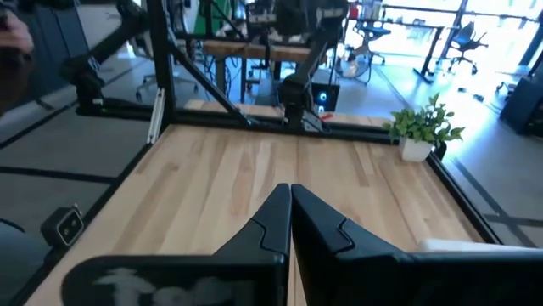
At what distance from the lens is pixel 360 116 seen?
936 millimetres

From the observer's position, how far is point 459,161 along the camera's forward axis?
2.36 meters

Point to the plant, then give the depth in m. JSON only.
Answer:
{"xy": [424, 127], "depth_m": 0.657}

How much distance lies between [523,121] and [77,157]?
4.18 m

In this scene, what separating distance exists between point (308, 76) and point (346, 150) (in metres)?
0.22

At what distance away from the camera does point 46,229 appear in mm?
410

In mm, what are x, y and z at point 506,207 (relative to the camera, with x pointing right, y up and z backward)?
(1642, -388, -1895)

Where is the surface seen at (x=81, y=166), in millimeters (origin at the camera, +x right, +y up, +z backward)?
(-1370, -105, -1990)

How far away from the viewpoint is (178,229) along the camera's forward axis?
0.49 meters

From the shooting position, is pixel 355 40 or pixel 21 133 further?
pixel 355 40

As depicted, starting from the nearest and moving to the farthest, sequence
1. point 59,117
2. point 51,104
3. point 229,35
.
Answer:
point 229,35, point 59,117, point 51,104

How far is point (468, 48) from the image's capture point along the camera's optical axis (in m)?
4.15

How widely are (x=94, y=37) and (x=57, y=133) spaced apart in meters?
1.66

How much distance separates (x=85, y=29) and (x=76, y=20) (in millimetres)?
132

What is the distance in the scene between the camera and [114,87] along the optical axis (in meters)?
3.16

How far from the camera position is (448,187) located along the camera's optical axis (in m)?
0.64

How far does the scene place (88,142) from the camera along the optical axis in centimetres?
225.3

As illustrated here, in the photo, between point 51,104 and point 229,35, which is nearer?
point 229,35
